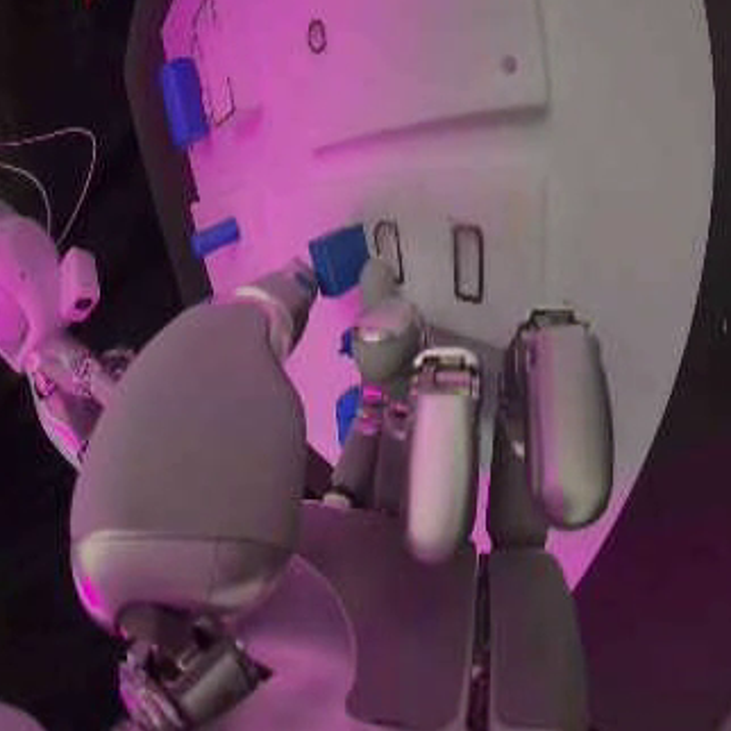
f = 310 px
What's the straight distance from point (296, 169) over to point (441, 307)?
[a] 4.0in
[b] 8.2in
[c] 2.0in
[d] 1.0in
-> a
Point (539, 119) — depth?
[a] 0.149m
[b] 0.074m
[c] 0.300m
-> b
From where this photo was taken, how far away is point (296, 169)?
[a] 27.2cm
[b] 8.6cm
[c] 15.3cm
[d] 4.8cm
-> c
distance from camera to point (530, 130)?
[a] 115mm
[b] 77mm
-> b
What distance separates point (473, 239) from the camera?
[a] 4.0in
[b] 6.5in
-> a
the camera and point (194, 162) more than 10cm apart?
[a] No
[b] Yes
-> b
